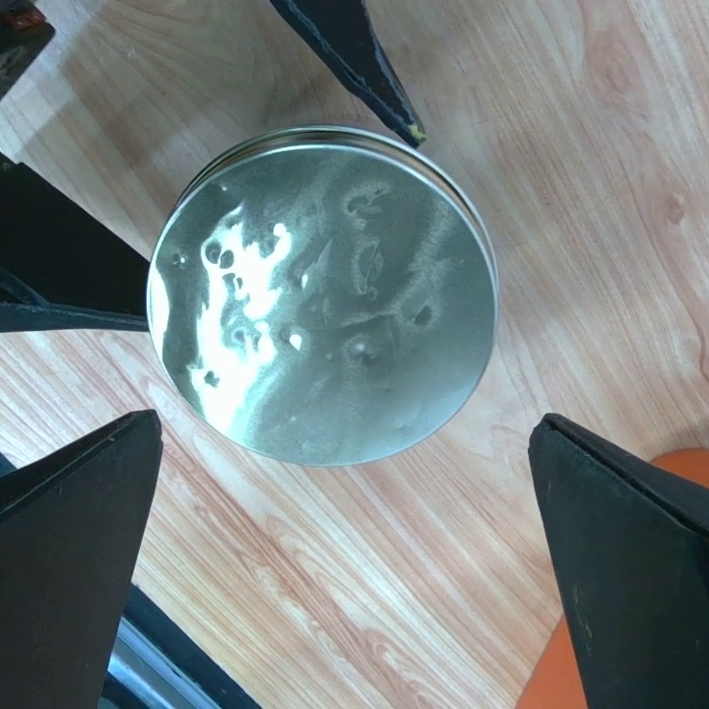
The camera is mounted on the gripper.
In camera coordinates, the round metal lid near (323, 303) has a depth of 14.2 centimeters.
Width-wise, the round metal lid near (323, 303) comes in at 7.8 centimeters.
